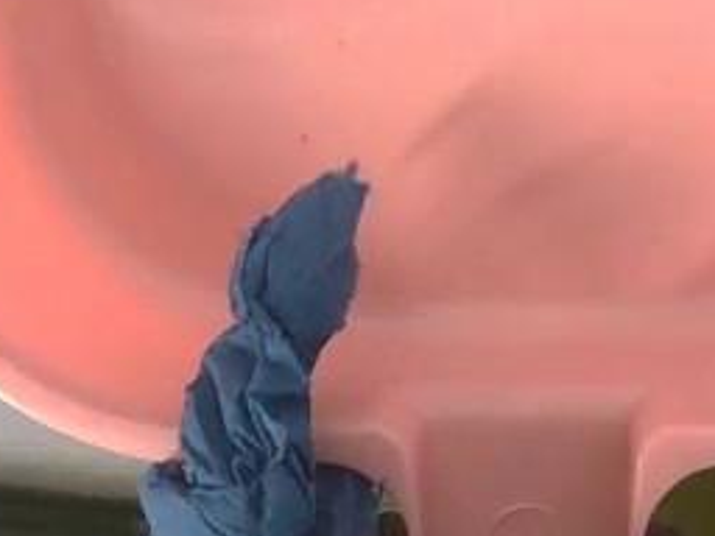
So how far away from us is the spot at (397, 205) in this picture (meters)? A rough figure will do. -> approx. 0.15 m
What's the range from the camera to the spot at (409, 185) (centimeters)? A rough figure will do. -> approx. 15 cm
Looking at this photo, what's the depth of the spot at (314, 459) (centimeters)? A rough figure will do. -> approx. 13 cm
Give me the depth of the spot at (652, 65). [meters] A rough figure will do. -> approx. 0.14 m
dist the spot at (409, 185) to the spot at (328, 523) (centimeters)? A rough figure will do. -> approx. 4 cm
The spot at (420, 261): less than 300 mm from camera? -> yes
